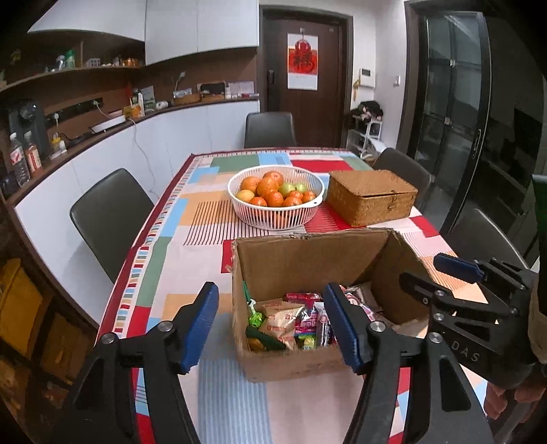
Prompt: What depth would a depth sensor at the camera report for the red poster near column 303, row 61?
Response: It's roughly 1632mm from the lens.

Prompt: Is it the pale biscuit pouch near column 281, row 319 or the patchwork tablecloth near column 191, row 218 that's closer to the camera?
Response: It looks like the pale biscuit pouch is nearer.

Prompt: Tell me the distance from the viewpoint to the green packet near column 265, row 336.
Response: Its depth is about 211mm.

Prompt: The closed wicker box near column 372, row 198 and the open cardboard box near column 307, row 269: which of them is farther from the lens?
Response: The closed wicker box is the more distant one.

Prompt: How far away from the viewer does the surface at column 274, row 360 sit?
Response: It's roughly 159mm from the lens.

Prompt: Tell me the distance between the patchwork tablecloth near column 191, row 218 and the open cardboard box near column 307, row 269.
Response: Roughly 376mm.

